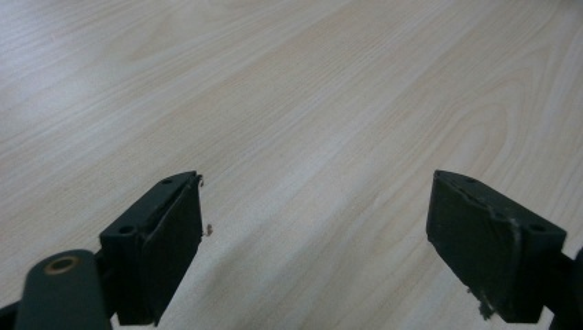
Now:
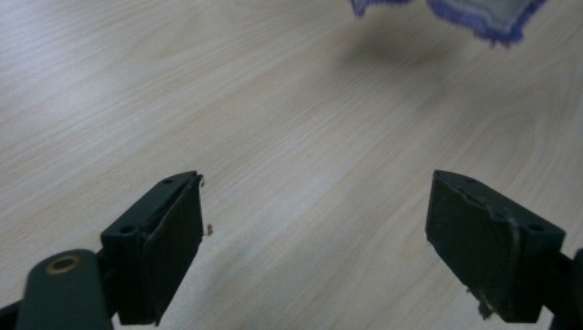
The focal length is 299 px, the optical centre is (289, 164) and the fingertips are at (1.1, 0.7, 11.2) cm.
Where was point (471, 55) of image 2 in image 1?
[446, 48]
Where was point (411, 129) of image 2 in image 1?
[385, 124]
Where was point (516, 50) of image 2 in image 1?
[490, 41]
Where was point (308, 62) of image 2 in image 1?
[282, 60]
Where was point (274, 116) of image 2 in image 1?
[247, 115]
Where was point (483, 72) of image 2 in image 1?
[457, 64]
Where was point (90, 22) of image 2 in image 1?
[59, 26]
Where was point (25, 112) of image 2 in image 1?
out of view
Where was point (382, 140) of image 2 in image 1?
[356, 136]
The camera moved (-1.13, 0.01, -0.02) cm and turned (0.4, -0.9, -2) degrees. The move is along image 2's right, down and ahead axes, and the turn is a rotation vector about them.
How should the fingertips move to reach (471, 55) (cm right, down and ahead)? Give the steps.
Match in image 1: (446, 48)
Lens distortion: small, but the point shifts too little to triangulate reliably
Estimated depth ≈ 20.6 cm
Right of the camera ≈ 12.7 cm
Down from the camera ≈ -7.6 cm
From the fingertips = (right, down, depth) - fingertips = (12.7, -7.6, 20.6) - (1.1, 0.7, 11.2) = (11.6, -8.3, 9.4) cm
Between the fingers? no
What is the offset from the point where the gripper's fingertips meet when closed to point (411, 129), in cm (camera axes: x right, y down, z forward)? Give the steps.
Match in image 1: (385, 124)
Lens distortion: small
Corrected for the turn = (385, 124) rotated by (-0.4, 0.9, 2) degrees = (391, 129)
Parallax in x = 391 - 411 = -20 px
Pixels from centre = 391 - 289 = 102 px
Depth = (focal length * move right - pixels from centre * move ahead) / parallax = (299 * (-1.13) - 102 * (-0.02)) / (-20) = (-337.87 - (-2.04)) / (-20) = -335.83 / (-20) = 16.8 cm
Right of the camera = (x - centre x) * depth / focal length = (411 - 289) * 16.8 / 299 = 6.9 cm
Down from the camera = (y - centre y) * depth / focal length = (129 - 164) * 16.8 / 299 = -2.0 cm
From the fingertips = (right, down, depth) - fingertips = (6.9, -2.0, 16.8) - (1.1, 0.7, 11.2) = (5.8, -2.7, 5.6) cm
Between the fingers? no
